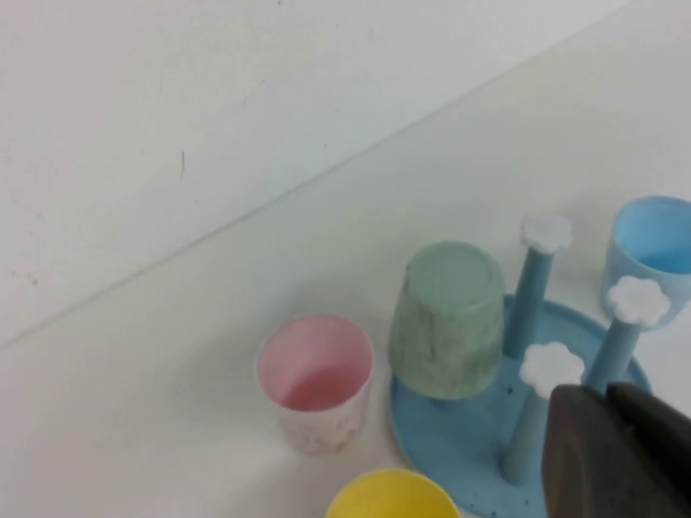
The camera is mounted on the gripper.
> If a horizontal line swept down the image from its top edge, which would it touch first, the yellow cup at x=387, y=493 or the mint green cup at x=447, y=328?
The mint green cup.
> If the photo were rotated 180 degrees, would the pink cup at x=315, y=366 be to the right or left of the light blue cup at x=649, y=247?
Right.
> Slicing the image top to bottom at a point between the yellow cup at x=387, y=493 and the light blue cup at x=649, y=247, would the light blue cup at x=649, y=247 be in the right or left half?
Right.
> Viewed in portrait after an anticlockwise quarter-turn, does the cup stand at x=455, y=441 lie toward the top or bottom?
Top.
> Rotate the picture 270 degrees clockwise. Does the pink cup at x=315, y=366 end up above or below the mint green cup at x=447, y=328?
Below.
